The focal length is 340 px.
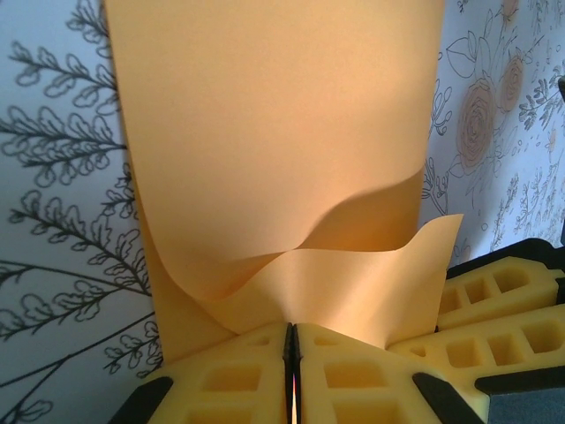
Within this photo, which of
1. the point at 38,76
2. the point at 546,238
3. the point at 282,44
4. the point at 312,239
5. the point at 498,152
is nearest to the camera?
the point at 38,76

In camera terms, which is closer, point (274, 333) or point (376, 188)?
point (274, 333)

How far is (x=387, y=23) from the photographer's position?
0.10 meters

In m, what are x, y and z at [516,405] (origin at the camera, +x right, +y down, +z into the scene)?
(0.065, 0.055, 0.097)

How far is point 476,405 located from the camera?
3.95 inches

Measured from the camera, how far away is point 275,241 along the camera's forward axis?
8.6 cm

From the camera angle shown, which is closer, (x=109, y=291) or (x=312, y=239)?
(x=109, y=291)

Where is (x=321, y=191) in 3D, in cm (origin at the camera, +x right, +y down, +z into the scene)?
(1.0, -0.6, 9.3)

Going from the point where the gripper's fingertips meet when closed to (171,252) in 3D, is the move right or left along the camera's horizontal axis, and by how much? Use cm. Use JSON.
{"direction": "left", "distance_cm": 2.4}

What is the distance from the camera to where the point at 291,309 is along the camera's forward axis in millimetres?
94

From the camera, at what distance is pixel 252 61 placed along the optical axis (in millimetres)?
71

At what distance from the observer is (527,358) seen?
0.325ft

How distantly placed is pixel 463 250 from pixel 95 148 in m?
0.17

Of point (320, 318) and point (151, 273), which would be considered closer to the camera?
point (151, 273)

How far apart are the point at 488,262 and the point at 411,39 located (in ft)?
0.29

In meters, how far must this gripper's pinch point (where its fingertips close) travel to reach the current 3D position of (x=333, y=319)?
0.02

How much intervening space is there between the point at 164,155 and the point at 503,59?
0.17 metres

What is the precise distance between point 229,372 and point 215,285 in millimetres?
18

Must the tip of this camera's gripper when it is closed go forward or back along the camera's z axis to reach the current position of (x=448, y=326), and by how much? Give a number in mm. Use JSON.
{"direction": "forward", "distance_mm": 31}

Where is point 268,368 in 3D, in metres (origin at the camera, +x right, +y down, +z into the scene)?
(-0.003, 0.030, 0.066)

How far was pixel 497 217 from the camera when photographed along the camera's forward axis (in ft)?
0.64

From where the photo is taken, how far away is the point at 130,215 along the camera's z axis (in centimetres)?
6.1

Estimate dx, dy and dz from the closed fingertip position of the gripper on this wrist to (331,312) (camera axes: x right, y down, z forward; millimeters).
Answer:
(12, -4, 12)

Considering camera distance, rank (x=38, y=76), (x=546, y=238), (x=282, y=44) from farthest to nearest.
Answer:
(x=546, y=238)
(x=282, y=44)
(x=38, y=76)

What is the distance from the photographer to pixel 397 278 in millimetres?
118

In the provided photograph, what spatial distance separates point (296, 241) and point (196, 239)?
2.9cm
